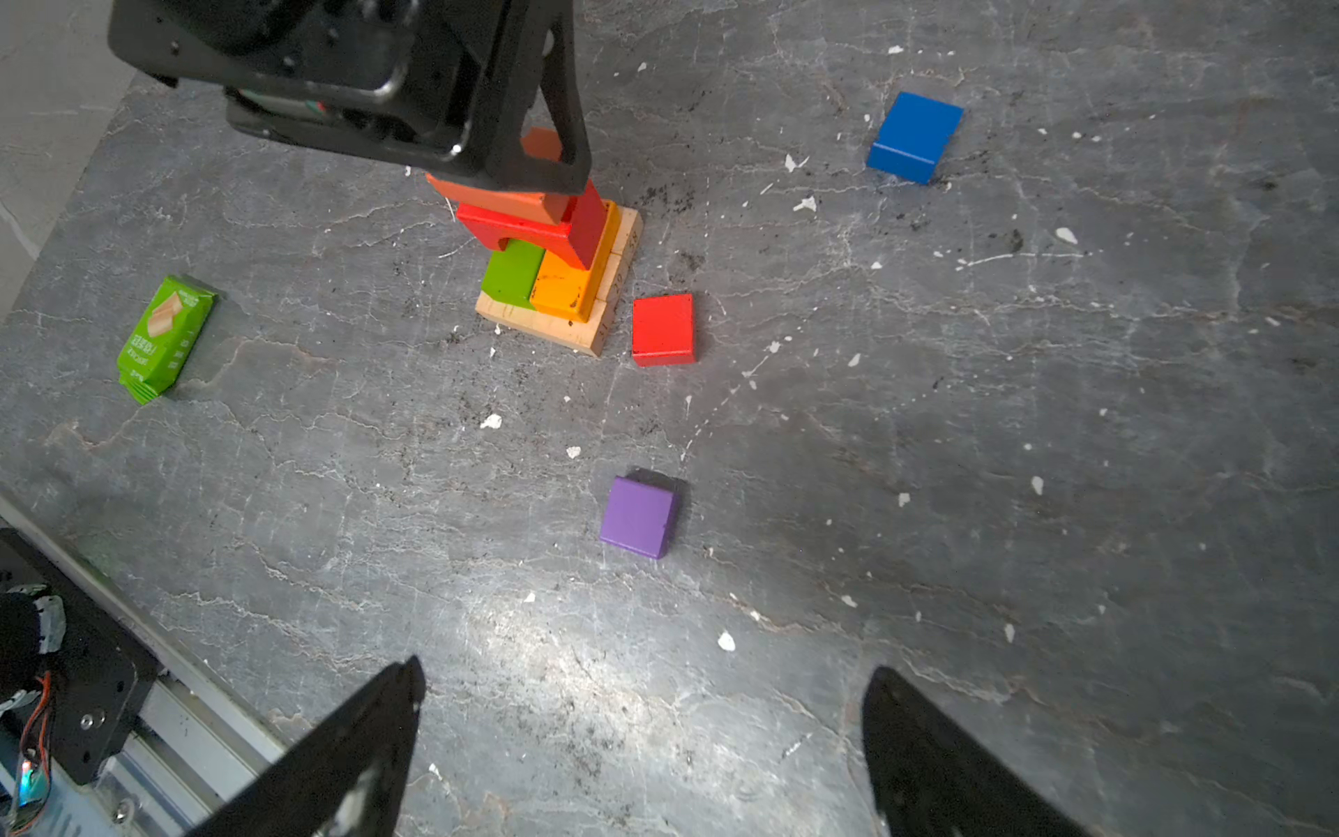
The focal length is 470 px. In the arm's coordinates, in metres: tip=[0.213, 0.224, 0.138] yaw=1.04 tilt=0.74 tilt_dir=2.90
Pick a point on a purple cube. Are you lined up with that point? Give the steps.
Purple cube: pixel (639, 517)
Spot straight below the gripper: (707, 605)
Gap right in the picture ~ -0.028 m
Gap up in the picture ~ 0.037 m
Picture right, in the arm's axes = (cos(yaw), sin(yaw)) = (cos(1.04), sin(1.04)) = (0.506, 0.862)
Picture up, in the arm's axes = (-sin(yaw), cos(yaw)) = (-0.862, 0.506)
Move = gap right * picture right + gap up * picture up = -0.028 * (0.506, 0.862) + 0.037 * (-0.862, 0.506) = (-0.046, -0.005) m
Goal = tip + move = (0.213, 0.224) + (-0.046, -0.005) = (0.167, 0.219) m
Length of the move = sqrt((-0.046)**2 + (-0.005)**2) = 0.046 m
Lined up (within 0.02 m)? 0.046 >= 0.02, so no
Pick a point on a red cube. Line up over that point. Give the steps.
Red cube: pixel (664, 329)
Spot straight below the gripper: (707, 605)
Gap right in the picture ~ -0.014 m
Gap up in the picture ~ 0.121 m
Picture right, in the arm's axes = (cos(yaw), sin(yaw)) = (cos(1.04), sin(1.04)) = (0.506, 0.862)
Picture up, in the arm's axes = (-sin(yaw), cos(yaw)) = (-0.862, 0.506)
Move = gap right * picture right + gap up * picture up = -0.014 * (0.506, 0.862) + 0.121 * (-0.862, 0.506) = (-0.111, 0.049) m
Goal = tip + move = (0.213, 0.224) + (-0.111, 0.049) = (0.102, 0.273) m
Length of the move = sqrt((-0.111)**2 + 0.049**2) = 0.121 m
Lined up before moving (within 0.02 m)? 0.121 >= 0.02, so no
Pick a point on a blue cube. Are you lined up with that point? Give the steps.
Blue cube: pixel (915, 134)
Spot straight below the gripper: (707, 605)
Gap right in the picture ~ 0.107 m
Gap up in the picture ~ 0.197 m
Picture right, in the arm's axes = (cos(yaw), sin(yaw)) = (cos(1.04), sin(1.04)) = (0.506, 0.862)
Picture up, in the arm's axes = (-sin(yaw), cos(yaw)) = (-0.862, 0.506)
Move = gap right * picture right + gap up * picture up = 0.107 * (0.506, 0.862) + 0.197 * (-0.862, 0.506) = (-0.116, 0.192) m
Goal = tip + move = (0.213, 0.224) + (-0.116, 0.192) = (0.097, 0.416) m
Length of the move = sqrt((-0.116)**2 + 0.192**2) = 0.224 m
Lined up (within 0.02 m)? 0.224 >= 0.02, so no
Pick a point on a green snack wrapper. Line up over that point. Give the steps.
Green snack wrapper: pixel (165, 336)
Spot straight below the gripper: (707, 605)
Gap right in the picture ~ -0.361 m
Gap up in the picture ~ 0.158 m
Picture right, in the arm's axes = (cos(yaw), sin(yaw)) = (cos(1.04), sin(1.04)) = (0.506, 0.862)
Picture up, in the arm's axes = (-sin(yaw), cos(yaw)) = (-0.862, 0.506)
Move = gap right * picture right + gap up * picture up = -0.361 * (0.506, 0.862) + 0.158 * (-0.862, 0.506) = (-0.319, -0.231) m
Goal = tip + move = (0.213, 0.224) + (-0.319, -0.231) = (-0.106, -0.007) m
Length of the move = sqrt((-0.319)**2 + (-0.231)**2) = 0.394 m
Lined up before moving (within 0.02 m)? 0.394 >= 0.02, so no
